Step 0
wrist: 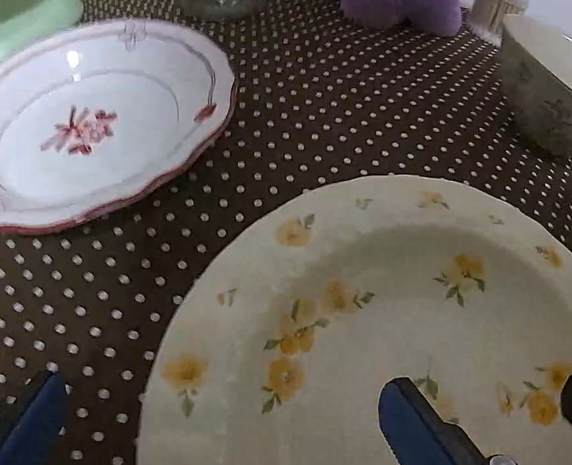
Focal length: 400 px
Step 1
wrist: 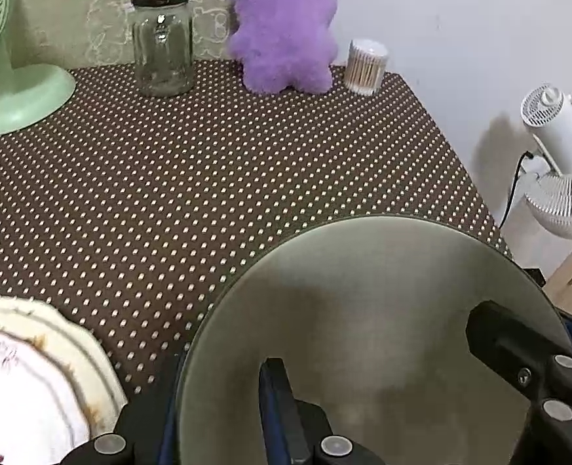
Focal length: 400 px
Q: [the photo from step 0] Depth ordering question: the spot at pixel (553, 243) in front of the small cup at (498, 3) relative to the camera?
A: yes
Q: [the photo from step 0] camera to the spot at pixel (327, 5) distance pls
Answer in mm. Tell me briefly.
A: About 334 millimetres from the camera.
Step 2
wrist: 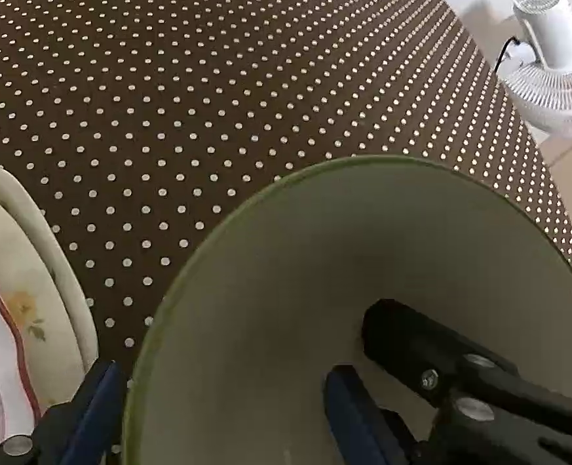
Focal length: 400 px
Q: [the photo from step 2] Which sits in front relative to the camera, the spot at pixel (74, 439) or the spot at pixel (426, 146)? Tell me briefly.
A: The spot at pixel (74, 439), by the look of it.
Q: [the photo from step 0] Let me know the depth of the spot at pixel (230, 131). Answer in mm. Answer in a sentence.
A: I'd estimate 218 millimetres.
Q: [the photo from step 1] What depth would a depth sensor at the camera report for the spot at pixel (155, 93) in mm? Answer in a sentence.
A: It's roughly 466 millimetres from the lens.
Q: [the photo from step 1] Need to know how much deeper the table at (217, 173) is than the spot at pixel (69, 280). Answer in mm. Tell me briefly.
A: 106 millimetres farther.
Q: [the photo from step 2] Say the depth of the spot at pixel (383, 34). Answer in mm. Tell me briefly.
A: Depth: 301 millimetres.
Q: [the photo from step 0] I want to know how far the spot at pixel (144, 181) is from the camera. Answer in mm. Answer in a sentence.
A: It's 150 millimetres away.
